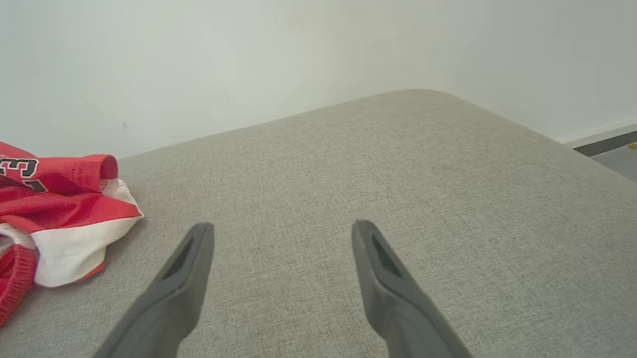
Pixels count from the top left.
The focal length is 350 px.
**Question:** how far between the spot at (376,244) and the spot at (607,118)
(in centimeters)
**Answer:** 96.5 cm

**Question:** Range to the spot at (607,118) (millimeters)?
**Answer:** 812 mm

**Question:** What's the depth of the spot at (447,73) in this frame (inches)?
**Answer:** 26.5 in

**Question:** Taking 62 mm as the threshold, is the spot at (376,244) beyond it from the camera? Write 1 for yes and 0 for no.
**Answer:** 1

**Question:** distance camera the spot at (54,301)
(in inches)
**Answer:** 8.3 in

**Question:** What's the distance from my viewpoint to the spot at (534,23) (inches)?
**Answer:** 26.5 in

